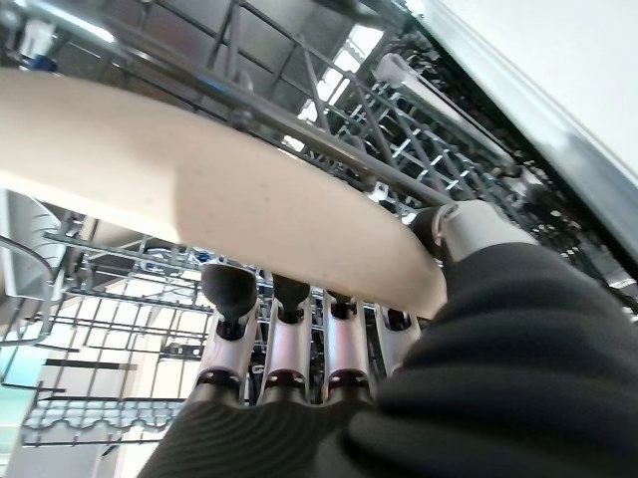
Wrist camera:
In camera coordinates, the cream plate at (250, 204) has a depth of 7.0 centimetres.
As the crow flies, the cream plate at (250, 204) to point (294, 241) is 1.3 centimetres.
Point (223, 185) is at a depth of 6.8 centimetres.
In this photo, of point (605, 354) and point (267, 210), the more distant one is point (267, 210).
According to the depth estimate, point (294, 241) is 7.3 centimetres from the camera.
